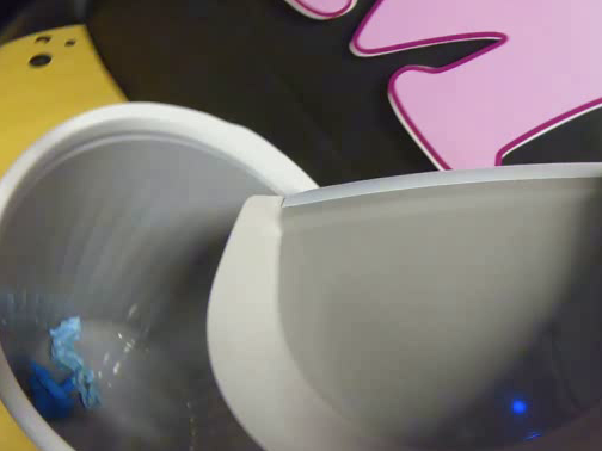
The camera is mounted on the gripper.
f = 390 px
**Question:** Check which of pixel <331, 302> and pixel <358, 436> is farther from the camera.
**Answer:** Pixel <331, 302>.

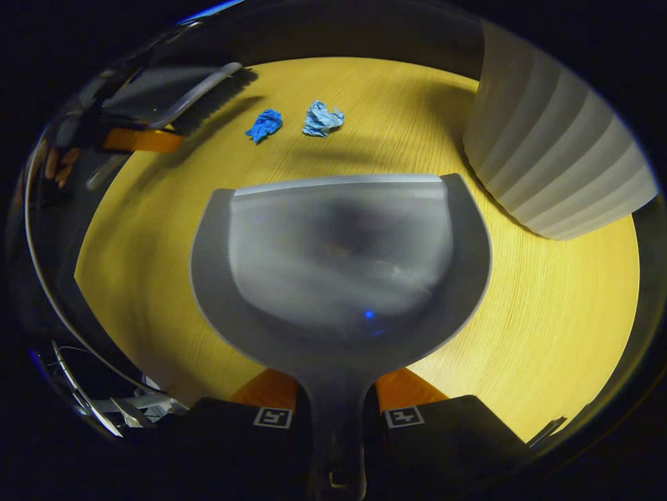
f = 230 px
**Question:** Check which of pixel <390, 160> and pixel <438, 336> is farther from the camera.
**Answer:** Pixel <390, 160>.

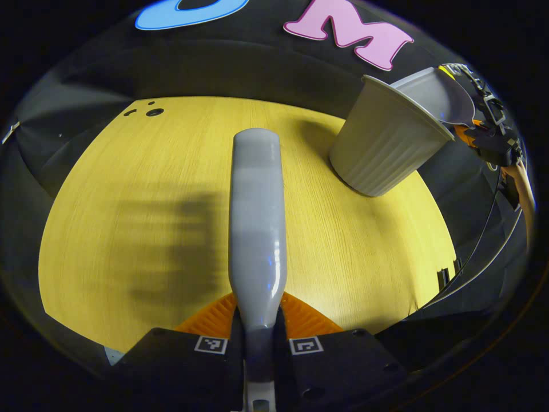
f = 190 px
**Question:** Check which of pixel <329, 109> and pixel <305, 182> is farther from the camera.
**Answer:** Pixel <329, 109>.

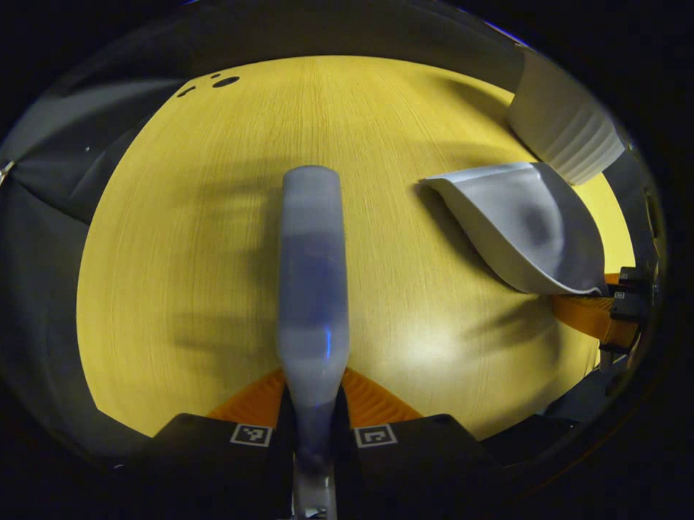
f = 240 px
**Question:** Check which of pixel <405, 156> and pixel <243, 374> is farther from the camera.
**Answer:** Pixel <405, 156>.

